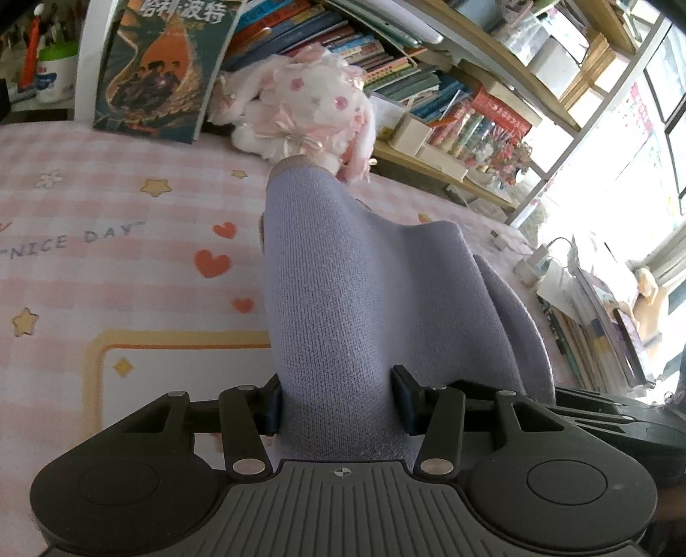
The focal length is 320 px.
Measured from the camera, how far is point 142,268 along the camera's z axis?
229mm

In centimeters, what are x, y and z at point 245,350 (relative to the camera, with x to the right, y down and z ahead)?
(-7.5, 4.1, 23.1)

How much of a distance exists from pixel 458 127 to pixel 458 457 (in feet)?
2.201

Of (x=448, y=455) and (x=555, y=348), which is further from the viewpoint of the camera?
(x=555, y=348)

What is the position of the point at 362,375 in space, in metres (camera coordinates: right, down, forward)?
(0.007, 0.031, 0.121)

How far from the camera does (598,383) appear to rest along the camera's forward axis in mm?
391

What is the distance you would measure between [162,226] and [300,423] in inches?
9.70

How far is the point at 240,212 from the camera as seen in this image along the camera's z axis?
32.3 cm

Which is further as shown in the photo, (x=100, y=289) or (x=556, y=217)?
(x=556, y=217)

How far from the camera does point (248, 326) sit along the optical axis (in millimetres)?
245

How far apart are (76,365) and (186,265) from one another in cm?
12.9

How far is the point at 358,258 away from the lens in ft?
0.509

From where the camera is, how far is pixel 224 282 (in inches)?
10.20

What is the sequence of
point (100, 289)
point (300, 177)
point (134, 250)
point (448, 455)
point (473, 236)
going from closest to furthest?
point (448, 455) < point (300, 177) < point (100, 289) < point (134, 250) < point (473, 236)

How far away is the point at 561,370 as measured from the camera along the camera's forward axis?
43.0cm

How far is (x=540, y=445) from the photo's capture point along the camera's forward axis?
6.1 cm

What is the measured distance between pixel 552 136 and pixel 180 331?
887mm

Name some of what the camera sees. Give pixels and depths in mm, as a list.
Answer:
- lavender knitted garment [343, 279]: 143 mm
- upright dark illustrated book [158, 69]: 272 mm
- pink checked tablecloth [128, 239]: 237 mm
- pink-and-white plush rabbit [309, 107]: 349 mm
